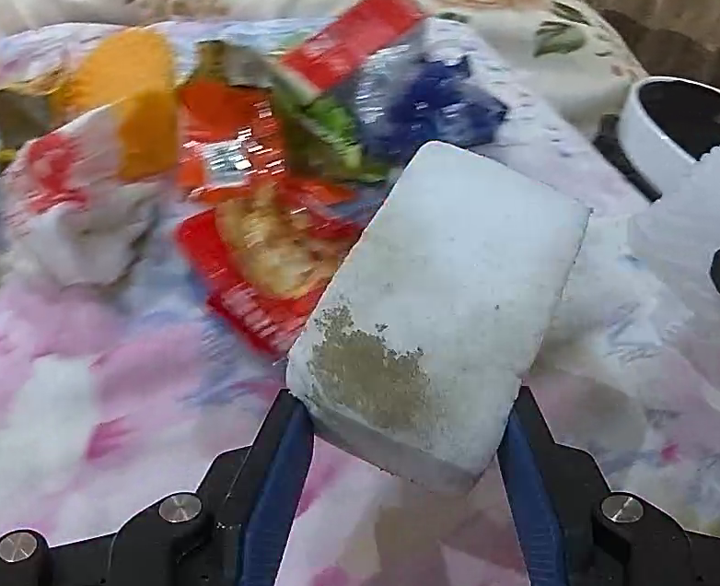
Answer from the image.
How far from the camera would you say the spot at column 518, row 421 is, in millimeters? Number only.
104
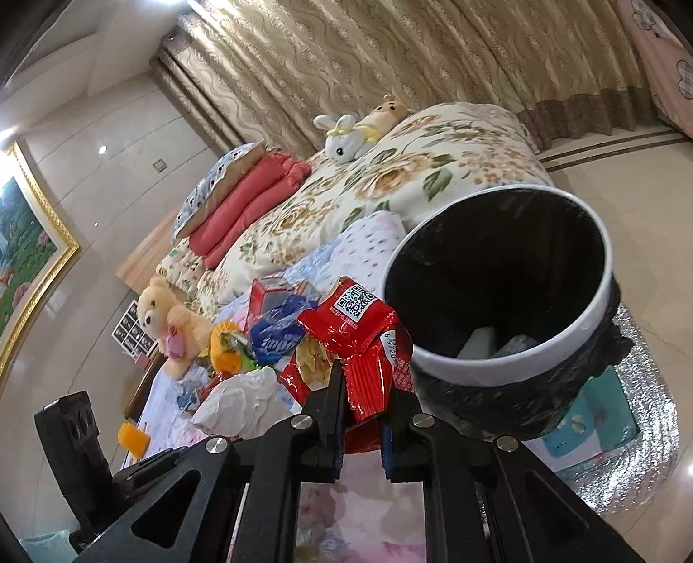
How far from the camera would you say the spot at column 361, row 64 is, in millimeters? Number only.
1187
